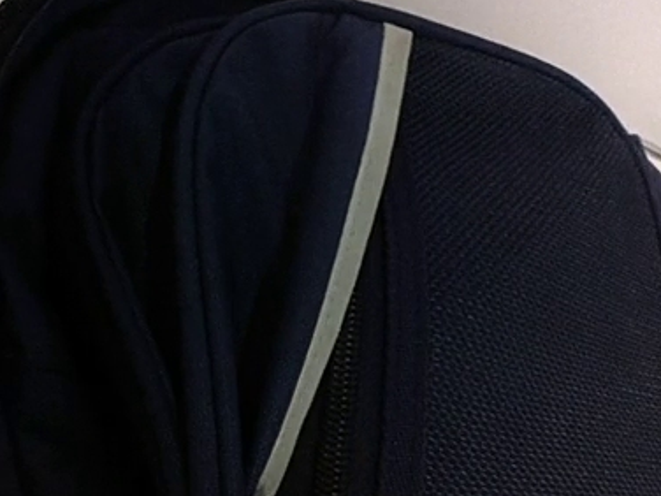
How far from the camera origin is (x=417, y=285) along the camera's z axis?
5.32 inches

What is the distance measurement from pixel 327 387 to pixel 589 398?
76mm

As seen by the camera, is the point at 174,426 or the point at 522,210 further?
the point at 522,210

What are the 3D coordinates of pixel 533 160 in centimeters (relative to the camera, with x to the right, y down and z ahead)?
(6.1, -2.5, 17.2)

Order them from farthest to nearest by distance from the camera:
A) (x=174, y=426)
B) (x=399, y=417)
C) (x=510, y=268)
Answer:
(x=510, y=268)
(x=399, y=417)
(x=174, y=426)

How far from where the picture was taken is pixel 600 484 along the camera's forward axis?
0.450ft

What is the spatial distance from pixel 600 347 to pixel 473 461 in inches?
2.32

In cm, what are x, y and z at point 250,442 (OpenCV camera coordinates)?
(-1.3, 3.3, 9.9)

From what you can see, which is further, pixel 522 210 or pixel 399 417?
pixel 522 210

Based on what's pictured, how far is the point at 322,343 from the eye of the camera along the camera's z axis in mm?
115

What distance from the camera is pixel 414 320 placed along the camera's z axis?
131mm

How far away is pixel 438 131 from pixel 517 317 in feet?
0.172

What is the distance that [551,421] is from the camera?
138mm

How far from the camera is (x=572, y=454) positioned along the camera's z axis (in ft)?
0.448

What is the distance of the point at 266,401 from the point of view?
10.3cm

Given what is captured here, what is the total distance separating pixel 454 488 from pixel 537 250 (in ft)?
0.230

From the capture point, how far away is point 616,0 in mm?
430

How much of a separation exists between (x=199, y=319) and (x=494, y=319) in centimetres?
7.6

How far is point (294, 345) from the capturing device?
110 millimetres

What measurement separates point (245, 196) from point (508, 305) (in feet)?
0.233

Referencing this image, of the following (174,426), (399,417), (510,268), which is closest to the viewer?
(174,426)

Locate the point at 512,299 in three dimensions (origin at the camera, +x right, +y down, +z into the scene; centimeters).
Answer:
(4.6, 1.3, 14.7)
